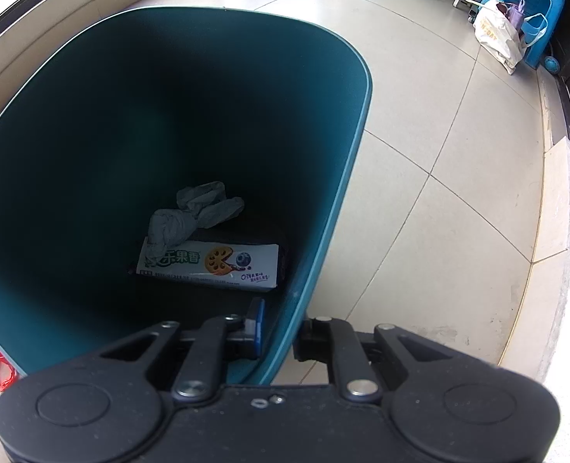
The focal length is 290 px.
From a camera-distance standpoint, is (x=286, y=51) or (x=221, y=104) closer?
(x=286, y=51)

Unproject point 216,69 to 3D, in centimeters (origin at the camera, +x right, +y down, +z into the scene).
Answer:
(-4.7, -11.1, 17.0)

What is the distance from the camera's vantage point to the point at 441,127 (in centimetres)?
46.6

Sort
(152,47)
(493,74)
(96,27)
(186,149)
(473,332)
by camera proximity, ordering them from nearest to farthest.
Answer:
(96,27) < (152,47) < (186,149) < (473,332) < (493,74)

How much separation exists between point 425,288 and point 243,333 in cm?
33.6

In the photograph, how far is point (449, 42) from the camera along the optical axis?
0.613 m

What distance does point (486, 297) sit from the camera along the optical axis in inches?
13.95

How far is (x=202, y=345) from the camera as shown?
77 millimetres

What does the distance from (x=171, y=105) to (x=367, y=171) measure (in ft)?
0.985

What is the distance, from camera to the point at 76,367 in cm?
5.3

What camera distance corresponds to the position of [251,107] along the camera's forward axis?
190mm

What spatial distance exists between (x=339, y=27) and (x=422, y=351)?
2.421 ft

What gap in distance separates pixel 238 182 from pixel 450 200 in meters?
0.339

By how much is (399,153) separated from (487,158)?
21.0 centimetres

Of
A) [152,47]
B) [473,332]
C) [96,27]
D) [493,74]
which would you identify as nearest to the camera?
[96,27]

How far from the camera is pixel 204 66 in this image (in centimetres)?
17.1

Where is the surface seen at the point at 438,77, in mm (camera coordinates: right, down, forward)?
(353, -358, 529)

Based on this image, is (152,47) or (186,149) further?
(186,149)

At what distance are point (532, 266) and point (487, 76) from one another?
55.0 centimetres

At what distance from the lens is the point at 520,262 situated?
0.378 m

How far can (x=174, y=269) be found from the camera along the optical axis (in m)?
0.272

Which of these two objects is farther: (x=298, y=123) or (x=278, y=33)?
(x=298, y=123)

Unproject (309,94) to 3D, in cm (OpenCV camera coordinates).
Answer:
(1.3, -7.5, 14.5)
